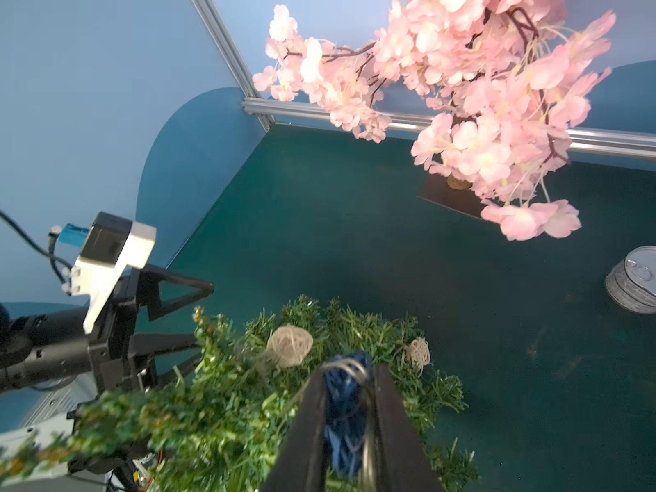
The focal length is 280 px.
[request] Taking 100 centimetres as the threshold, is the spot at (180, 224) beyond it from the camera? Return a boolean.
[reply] false
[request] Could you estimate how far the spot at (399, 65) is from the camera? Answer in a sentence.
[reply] Along the camera's viewing axis, the spot at (399, 65) is 35.0 centimetres out.
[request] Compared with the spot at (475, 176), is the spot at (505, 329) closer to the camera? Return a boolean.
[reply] false
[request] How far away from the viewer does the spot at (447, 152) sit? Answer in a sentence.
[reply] The range from the camera to the spot at (447, 152) is 28.3 centimetres.
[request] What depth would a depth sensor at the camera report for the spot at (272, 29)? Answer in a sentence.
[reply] The estimated depth of the spot at (272, 29) from the camera is 39.2 centimetres.
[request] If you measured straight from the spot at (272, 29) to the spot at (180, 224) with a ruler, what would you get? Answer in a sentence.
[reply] The actual distance between the spot at (272, 29) and the spot at (180, 224) is close to 60.2 centimetres.
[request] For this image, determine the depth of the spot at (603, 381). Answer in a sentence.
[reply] The spot at (603, 381) is at a depth of 38.0 centimetres.
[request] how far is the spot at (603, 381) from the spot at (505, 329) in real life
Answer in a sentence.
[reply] Between the spot at (505, 329) and the spot at (603, 381), the distance is 13.0 centimetres.
